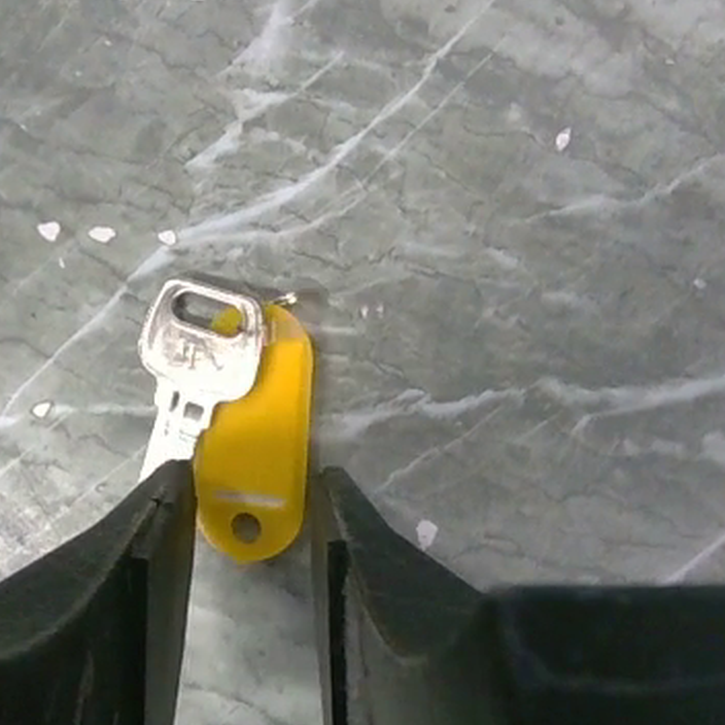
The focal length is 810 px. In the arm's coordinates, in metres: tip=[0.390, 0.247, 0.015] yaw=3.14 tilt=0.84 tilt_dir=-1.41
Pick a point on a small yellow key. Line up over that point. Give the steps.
Small yellow key: at (254, 454)
Spot straight below the gripper: (268, 472)
Offset right in the picture ≈ -0.003 m
Offset up in the picture ≈ 0.004 m
Picture right, in the arm's axes = (cos(yaw), sin(yaw)) = (cos(3.14), sin(3.14)) = (-1.000, 0.002)
Picture up, in the arm's axes = (-sin(yaw), cos(yaw)) = (-0.002, -1.000)
Move = offset right × picture right + offset up × picture up = -0.003 × (-1.000, 0.002) + 0.004 × (-0.002, -1.000) = (0.003, -0.004) m
Goal = tip + move = (0.390, 0.247) + (0.003, -0.004) = (0.393, 0.243) m
Length of the move = √(0.003² + (-0.004)²) = 0.005 m
Already lined up (within 0.02 m)? 0.005 < 0.02, so yes
